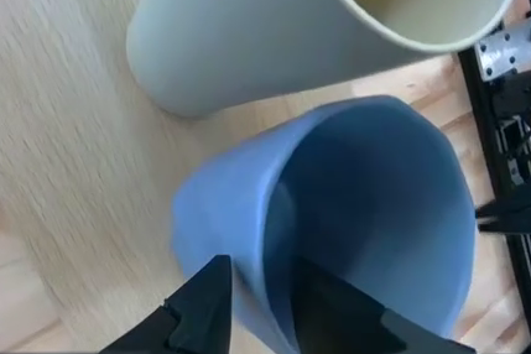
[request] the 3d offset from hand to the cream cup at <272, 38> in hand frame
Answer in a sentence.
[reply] Relative to the jaws and in their own frame, the cream cup at <272, 38> is 0 centimetres right, 6 centimetres up and 1 centimetre forward.
